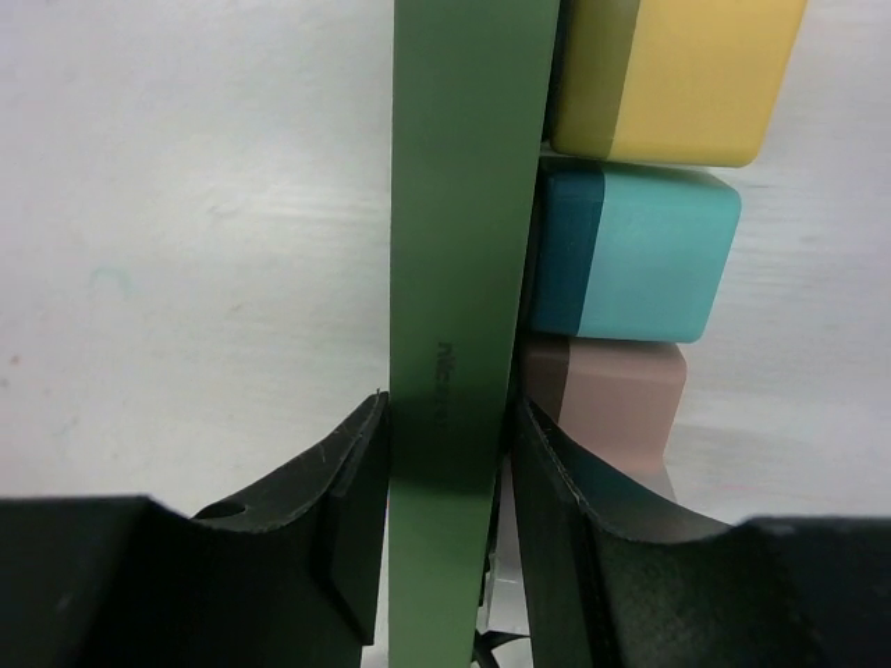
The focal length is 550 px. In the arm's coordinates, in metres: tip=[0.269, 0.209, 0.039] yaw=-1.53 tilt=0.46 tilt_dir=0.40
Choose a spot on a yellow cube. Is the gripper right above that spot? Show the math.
Yellow cube: pixel (670, 80)
Spot straight below the gripper: (451, 408)
Error right in the image ≈ 0.043 m
Error up in the image ≈ 0.081 m
Image right, in the arm's axes = (cos(yaw), sin(yaw)) = (cos(-1.53), sin(-1.53)) = (0.041, -0.999)
Image up, in the arm's axes = (-sin(yaw), cos(yaw)) = (0.999, 0.041)
Move = error right × image right + error up × image up = 0.043 × (0.041, -0.999) + 0.081 × (0.999, 0.041) = (0.083, -0.040) m
Target = tip + move = (0.269, 0.209) + (0.083, -0.040) = (0.352, 0.169) m
Length of the move = √(0.083² + (-0.040)²) = 0.092 m
Lined up (within 0.02 m)? 0.092 ≥ 0.02, so no
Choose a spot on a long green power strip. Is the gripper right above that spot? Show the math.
Long green power strip: pixel (471, 73)
Spot straight below the gripper: (451, 408)
Error right in the image ≈ 0.006 m
Error up in the image ≈ 0.083 m
Image right, in the arm's axes = (cos(yaw), sin(yaw)) = (cos(-1.53), sin(-1.53)) = (0.041, -0.999)
Image up, in the arm's axes = (-sin(yaw), cos(yaw)) = (0.999, 0.041)
Move = error right × image right + error up × image up = 0.006 × (0.041, -0.999) + 0.083 × (0.999, 0.041) = (0.083, -0.003) m
Target = tip + move = (0.269, 0.209) + (0.083, -0.003) = (0.352, 0.206) m
Length of the move = √(0.083² + (-0.003)²) = 0.083 m
Lined up (within 0.02 m)? 0.083 ≥ 0.02, so no
